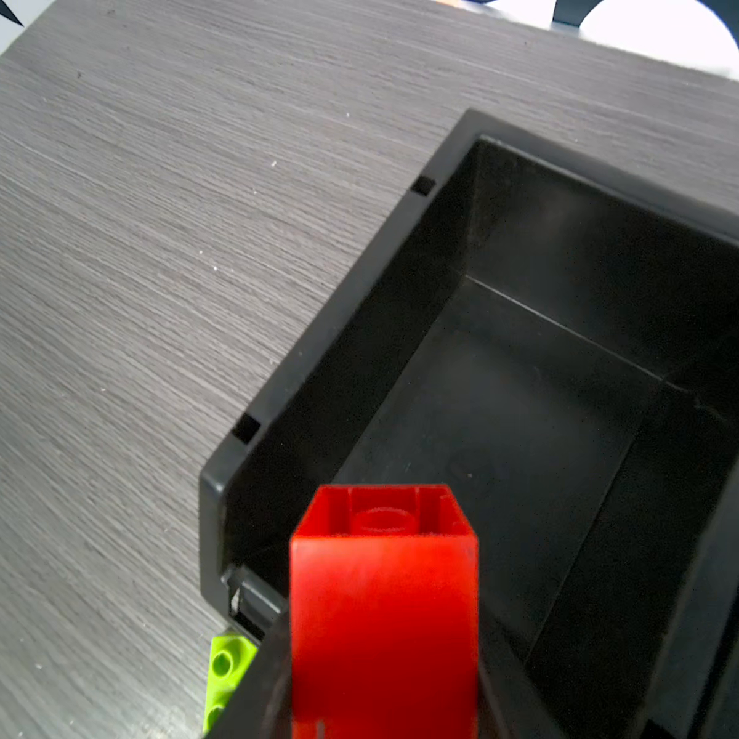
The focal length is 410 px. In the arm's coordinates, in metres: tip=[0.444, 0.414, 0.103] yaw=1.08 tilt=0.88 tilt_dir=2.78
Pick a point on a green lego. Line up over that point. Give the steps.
Green lego: at (233, 653)
Where the gripper would land: (384, 607)
Gap right in the image ≈ -0.070 m
Gap up in the image ≈ -0.020 m
Image right, in the arm's axes = (cos(yaw), sin(yaw)) = (cos(1.08), sin(1.08)) = (0.471, 0.882)
Image up, in the arm's axes = (-sin(yaw), cos(yaw)) = (-0.882, 0.471)
Move = gap right · image right + gap up · image up = -0.070 · (0.471, 0.882) + (-0.020) · (-0.882, 0.471) = (-0.015, -0.071) m
Target = tip + move = (0.444, 0.414) + (-0.015, -0.071) = (0.429, 0.343) m
Distance to move = √((-0.015)² + (-0.071)²) = 0.073 m
Lined up to begin with (within 0.02 m)? 0.073 ≥ 0.02, so no
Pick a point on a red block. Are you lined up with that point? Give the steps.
Red block: at (384, 542)
Where the gripper would land: (384, 607)
Gap right in the image ≈ 0.005 m
Gap up in the image ≈ 0.013 m
Image right, in the arm's axes = (cos(yaw), sin(yaw)) = (cos(1.08), sin(1.08)) = (0.471, 0.882)
Image up, in the arm's axes = (-sin(yaw), cos(yaw)) = (-0.882, 0.471)
Move = gap right · image right + gap up · image up = 0.005 · (0.471, 0.882) + 0.013 · (-0.882, 0.471) = (-0.009, 0.011) m
Target = tip + move = (0.444, 0.414) + (-0.009, 0.011) = (0.435, 0.425) m
Distance to move = √((-0.009)² + 0.011²) = 0.014 m
Lined up (within 0.02 m)? 0.014 < 0.02, so yes
